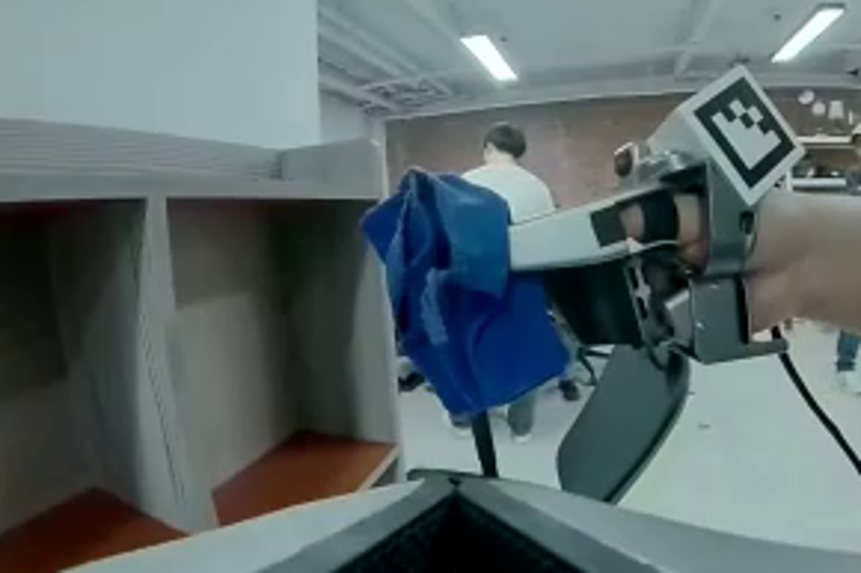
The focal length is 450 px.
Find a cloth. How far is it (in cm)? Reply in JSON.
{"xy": [458, 283], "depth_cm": 19.8}
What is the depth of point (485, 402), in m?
0.22
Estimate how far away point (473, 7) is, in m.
3.37
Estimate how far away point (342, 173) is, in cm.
45.2
